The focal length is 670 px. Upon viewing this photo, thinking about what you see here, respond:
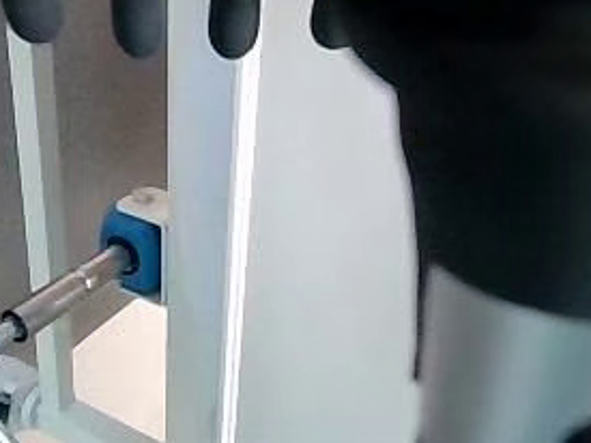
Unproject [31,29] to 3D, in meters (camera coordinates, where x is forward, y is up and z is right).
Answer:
(0.158, 0.046, -0.064)

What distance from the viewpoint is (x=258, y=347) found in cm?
34.1

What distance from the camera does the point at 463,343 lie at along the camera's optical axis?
79 mm

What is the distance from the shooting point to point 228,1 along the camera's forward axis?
173 millimetres

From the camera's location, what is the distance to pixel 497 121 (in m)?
0.065

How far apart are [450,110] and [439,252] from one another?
17mm

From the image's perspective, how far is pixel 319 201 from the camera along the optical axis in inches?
11.81

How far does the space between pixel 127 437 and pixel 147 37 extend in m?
0.602

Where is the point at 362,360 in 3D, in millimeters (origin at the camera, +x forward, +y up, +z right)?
(313, -65, 30)

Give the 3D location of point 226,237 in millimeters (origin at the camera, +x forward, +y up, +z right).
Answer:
(321, -8, -33)

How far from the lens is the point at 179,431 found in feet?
1.437

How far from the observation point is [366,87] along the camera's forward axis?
27.7 cm

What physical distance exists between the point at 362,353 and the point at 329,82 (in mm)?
122

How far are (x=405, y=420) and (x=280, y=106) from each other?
0.153 m

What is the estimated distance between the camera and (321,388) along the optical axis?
1.078 feet

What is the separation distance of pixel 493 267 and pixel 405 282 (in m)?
0.222

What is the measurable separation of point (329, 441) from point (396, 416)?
0.042 meters

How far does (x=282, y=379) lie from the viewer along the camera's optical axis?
0.339 m
